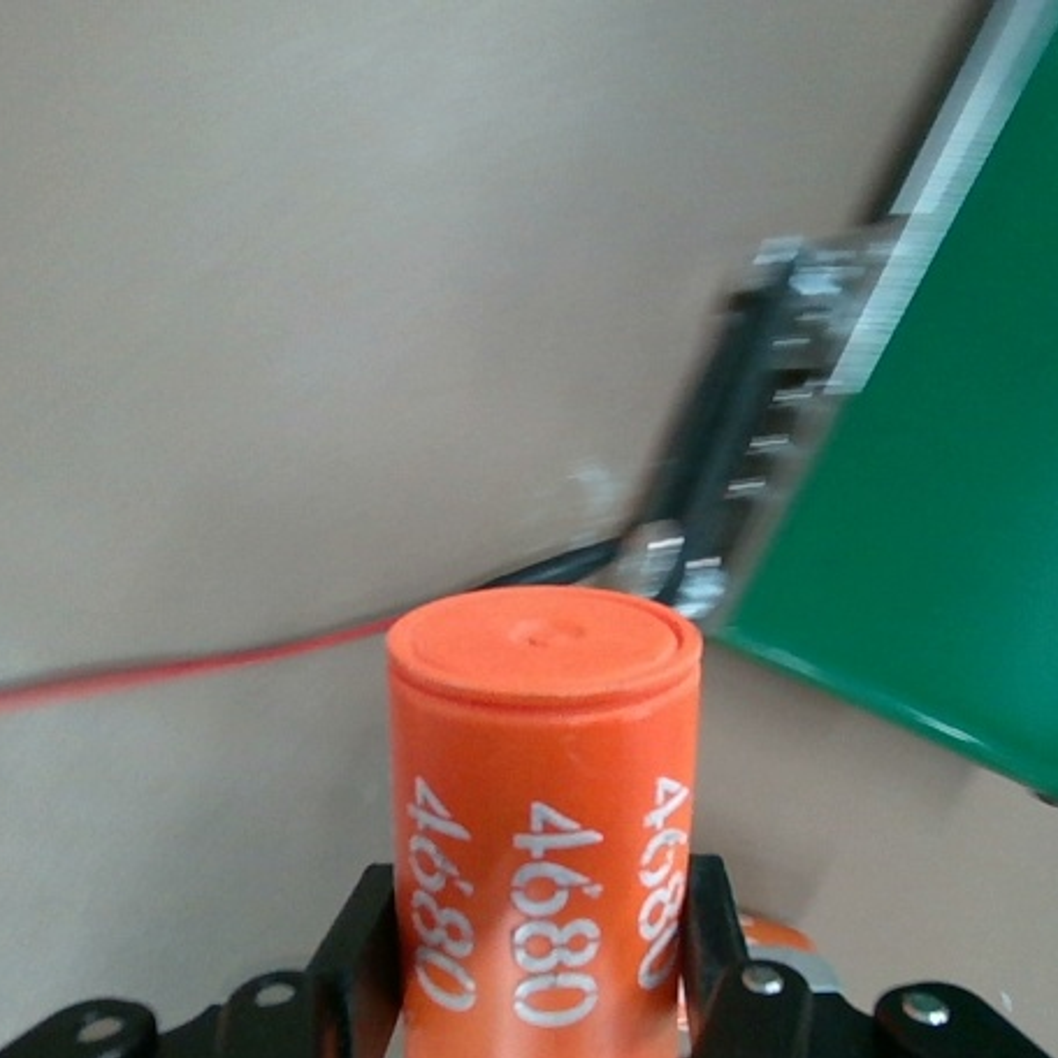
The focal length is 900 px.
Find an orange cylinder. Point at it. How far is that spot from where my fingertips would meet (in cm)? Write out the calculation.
Where the fingertips would meet: at (544, 906), depth ≈ 16.4 cm
Orange cylinder: at (544, 701), depth ≈ 11.2 cm
Forward = object depth − fingertip depth = 11.2 − 16.4 = -5.2 cm
Right of the fingertips ≈ 0.3 cm
Down from the fingertips ≈ -4.5 cm
Distance = √(forward² + right² + down²) = √((-5.2)² + 0.3² + (-4.5)²) = 6.9 cm
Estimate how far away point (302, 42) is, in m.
0.261
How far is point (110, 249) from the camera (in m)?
0.259
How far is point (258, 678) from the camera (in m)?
0.294
